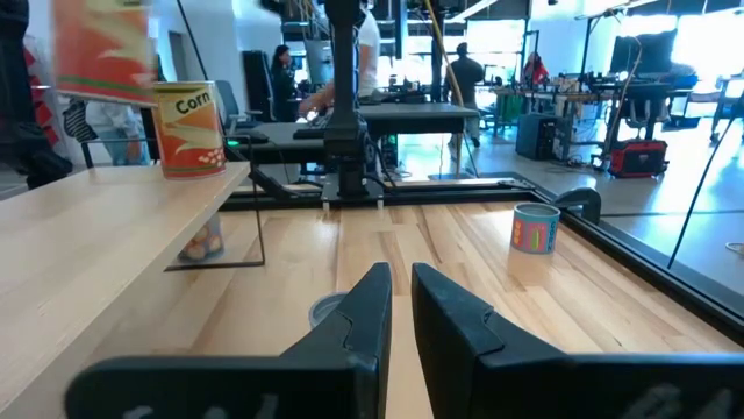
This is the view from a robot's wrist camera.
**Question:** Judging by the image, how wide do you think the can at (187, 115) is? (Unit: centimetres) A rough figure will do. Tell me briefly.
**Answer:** Somewhere near 6 cm.

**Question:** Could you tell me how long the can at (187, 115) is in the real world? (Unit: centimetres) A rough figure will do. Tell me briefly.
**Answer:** close to 10 cm

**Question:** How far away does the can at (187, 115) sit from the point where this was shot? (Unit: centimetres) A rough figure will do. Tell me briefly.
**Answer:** Roughly 38 cm.

